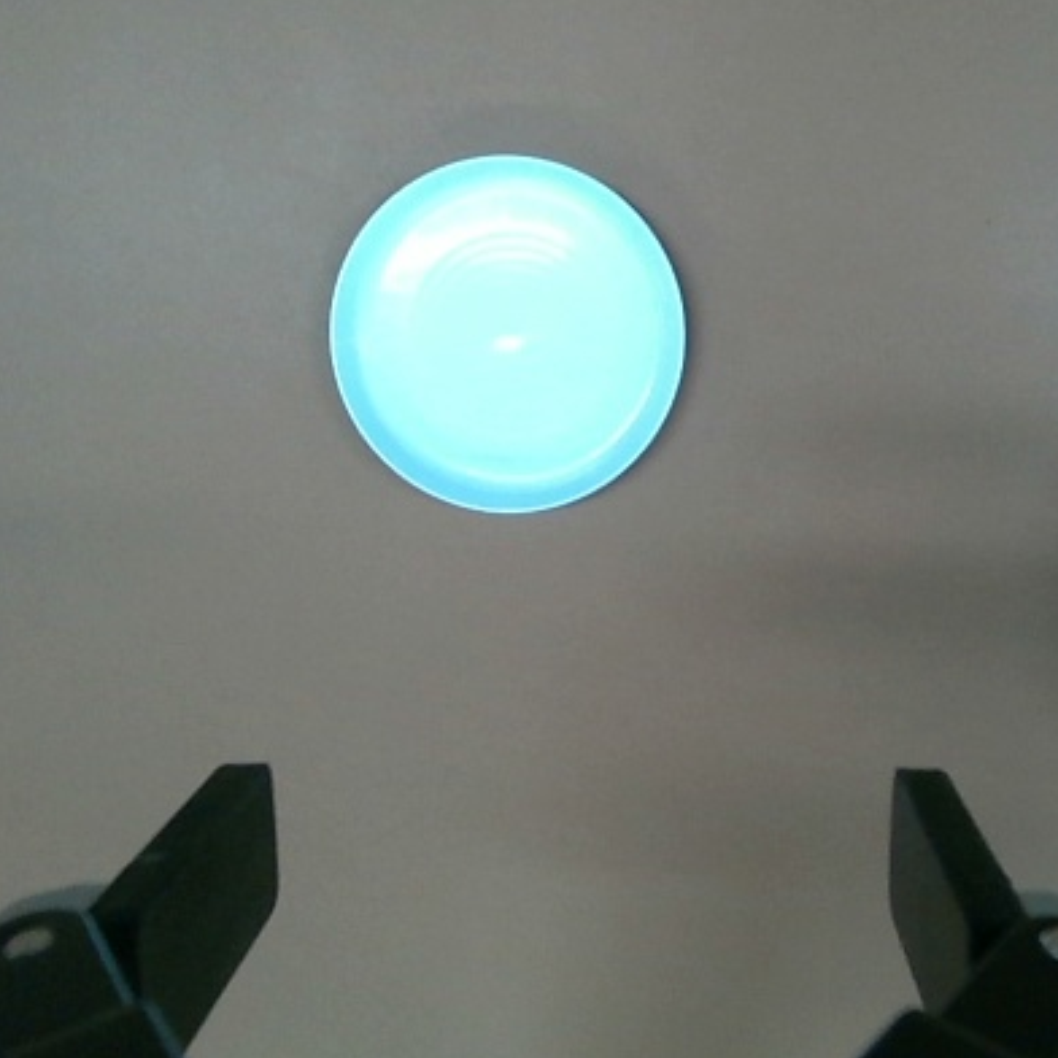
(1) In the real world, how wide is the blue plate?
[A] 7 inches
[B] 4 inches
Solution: [A]
